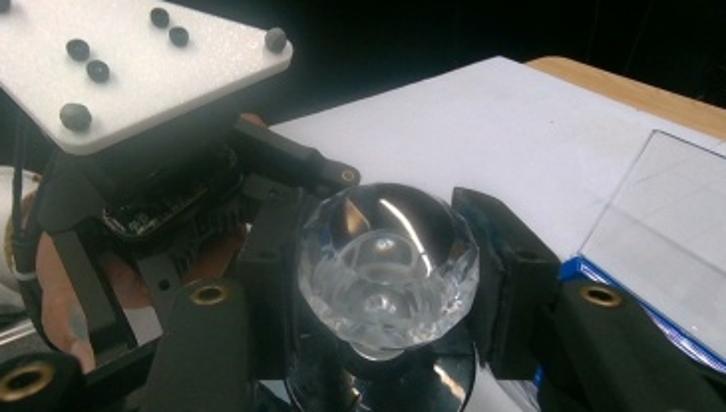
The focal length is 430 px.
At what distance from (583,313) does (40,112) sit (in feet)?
0.353

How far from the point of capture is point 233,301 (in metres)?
0.068

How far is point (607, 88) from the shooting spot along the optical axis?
20.22 inches

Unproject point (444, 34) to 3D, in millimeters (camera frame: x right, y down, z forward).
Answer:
(240, -508, 1303)

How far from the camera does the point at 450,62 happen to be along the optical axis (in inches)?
54.06

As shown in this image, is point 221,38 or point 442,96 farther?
point 442,96

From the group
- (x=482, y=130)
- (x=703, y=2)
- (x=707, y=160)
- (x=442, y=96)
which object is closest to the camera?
(x=707, y=160)

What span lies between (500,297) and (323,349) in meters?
0.039

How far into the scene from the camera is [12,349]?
101.8 centimetres

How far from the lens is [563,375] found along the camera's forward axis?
6.9 cm

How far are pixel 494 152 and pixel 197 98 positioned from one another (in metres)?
0.337

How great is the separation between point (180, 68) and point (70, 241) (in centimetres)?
6.5

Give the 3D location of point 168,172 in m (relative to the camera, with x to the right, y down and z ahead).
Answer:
(-0.060, -0.010, 0.131)

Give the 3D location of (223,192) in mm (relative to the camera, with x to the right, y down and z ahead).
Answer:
(-47, -5, 144)

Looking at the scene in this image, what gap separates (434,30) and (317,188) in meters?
1.236

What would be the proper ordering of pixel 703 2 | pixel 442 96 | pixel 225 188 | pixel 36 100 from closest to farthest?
pixel 36 100 → pixel 225 188 → pixel 442 96 → pixel 703 2

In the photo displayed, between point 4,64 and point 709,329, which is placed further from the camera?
point 709,329

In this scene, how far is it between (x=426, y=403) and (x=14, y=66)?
11.2cm

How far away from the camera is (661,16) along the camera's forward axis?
122.9 centimetres

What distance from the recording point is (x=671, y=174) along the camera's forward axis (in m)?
0.233

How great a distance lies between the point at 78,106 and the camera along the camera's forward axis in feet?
0.280

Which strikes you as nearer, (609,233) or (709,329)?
(709,329)

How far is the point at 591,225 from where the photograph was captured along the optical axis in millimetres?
312
